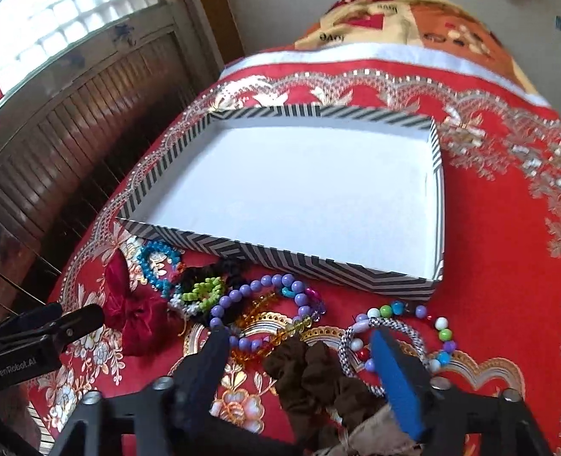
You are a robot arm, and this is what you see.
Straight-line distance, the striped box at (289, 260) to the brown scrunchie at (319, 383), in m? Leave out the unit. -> 0.088
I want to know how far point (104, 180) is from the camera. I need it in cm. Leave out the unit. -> 48.3
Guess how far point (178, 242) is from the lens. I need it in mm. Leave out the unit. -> 243
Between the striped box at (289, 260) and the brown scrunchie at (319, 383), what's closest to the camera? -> brown scrunchie
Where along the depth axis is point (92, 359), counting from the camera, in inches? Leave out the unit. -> 8.0
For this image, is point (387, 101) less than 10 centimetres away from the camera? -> No
